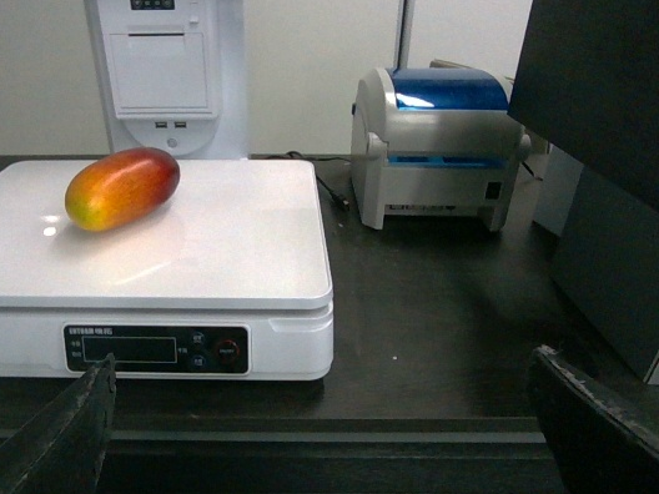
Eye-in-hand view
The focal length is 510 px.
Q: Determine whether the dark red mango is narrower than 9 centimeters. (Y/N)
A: Y
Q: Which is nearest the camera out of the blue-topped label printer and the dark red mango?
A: The dark red mango
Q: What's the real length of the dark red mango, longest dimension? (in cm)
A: 10.7 centimeters
